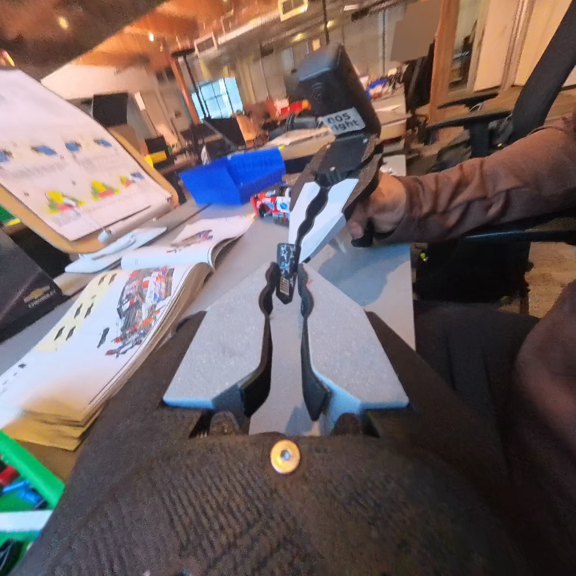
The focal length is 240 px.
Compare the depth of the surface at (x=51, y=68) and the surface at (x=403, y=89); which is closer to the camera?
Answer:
surface at (x=403, y=89)
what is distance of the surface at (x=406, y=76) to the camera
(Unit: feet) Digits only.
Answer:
9.5
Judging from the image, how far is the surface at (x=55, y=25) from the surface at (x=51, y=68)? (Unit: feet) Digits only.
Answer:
2.5
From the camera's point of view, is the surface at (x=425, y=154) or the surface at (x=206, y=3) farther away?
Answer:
surface at (x=206, y=3)
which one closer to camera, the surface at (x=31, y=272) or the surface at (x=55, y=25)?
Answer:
surface at (x=31, y=272)
